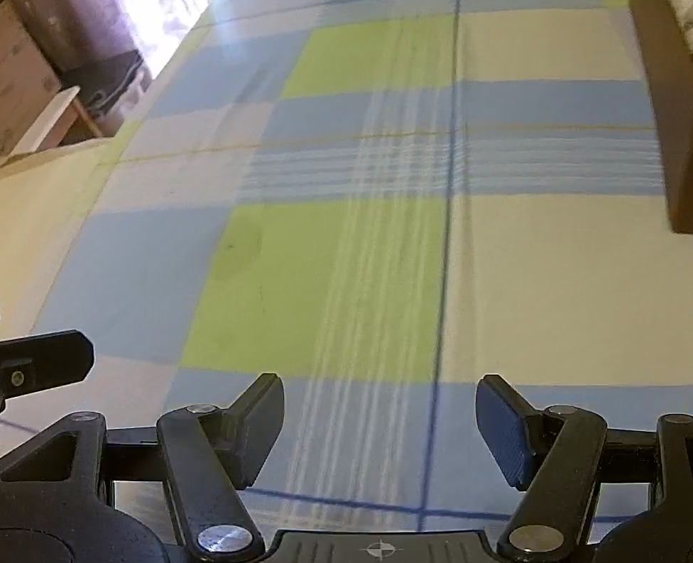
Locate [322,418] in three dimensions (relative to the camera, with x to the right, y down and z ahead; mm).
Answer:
(-15, 81, 309)

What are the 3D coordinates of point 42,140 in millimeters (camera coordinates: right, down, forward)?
(-962, -427, 1438)

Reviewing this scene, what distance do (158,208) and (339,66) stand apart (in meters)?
0.240

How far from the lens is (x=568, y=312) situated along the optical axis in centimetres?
30.3

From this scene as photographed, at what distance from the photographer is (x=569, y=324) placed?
11.77 inches

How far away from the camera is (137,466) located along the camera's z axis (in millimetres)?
86

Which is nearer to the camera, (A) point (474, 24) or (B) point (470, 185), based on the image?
(B) point (470, 185)

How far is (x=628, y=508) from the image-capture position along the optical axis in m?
0.212

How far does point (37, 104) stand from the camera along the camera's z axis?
1.521 metres

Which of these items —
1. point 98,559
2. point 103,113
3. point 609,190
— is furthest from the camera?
point 103,113

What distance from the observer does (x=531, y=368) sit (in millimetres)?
290

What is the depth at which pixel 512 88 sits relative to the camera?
441 mm

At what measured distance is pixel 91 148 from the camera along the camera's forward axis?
1149 mm

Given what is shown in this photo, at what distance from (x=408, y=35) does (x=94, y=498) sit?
0.575 m

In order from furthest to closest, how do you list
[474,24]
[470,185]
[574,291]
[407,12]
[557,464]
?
[407,12], [474,24], [470,185], [574,291], [557,464]

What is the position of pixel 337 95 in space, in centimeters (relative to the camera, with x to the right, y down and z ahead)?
(-1.0, -18.2, 50.2)

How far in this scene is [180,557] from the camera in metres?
0.058

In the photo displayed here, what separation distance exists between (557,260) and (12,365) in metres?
0.307

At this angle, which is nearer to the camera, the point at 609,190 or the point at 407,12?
the point at 609,190

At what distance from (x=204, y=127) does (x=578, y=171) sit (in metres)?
0.370

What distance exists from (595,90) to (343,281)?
28.0cm

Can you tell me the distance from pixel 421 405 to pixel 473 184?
17.7 cm

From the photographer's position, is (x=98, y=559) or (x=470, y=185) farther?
(x=470, y=185)
